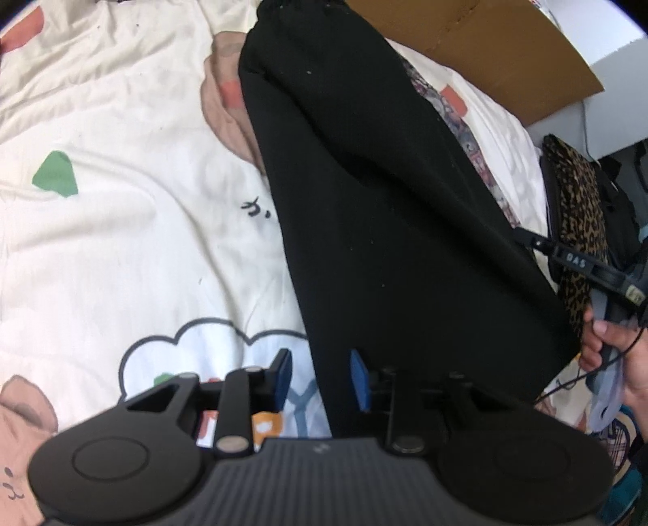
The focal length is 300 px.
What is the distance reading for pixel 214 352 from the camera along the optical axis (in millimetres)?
197

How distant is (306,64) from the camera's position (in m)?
0.21

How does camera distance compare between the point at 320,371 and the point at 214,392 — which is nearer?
the point at 214,392

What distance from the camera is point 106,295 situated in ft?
0.56

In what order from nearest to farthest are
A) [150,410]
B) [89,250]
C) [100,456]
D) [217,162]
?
1. [100,456]
2. [150,410]
3. [89,250]
4. [217,162]

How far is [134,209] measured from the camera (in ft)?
0.60

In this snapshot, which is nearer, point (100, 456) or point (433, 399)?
point (100, 456)

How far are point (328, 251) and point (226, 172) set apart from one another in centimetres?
10.2

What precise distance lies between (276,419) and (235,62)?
306 millimetres

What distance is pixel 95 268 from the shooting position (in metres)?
0.17

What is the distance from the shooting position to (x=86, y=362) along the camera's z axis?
0.516 feet

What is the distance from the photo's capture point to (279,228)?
8.97 inches

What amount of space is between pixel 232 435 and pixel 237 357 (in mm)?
146

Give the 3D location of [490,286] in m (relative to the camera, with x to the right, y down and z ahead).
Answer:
(0.159, 0.003, 0.258)

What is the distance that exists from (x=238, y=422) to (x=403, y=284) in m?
0.18

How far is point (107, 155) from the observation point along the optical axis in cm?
16.6

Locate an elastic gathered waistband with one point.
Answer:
(295, 7)

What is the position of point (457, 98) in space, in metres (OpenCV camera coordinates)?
(0.180, -0.252, 0.324)
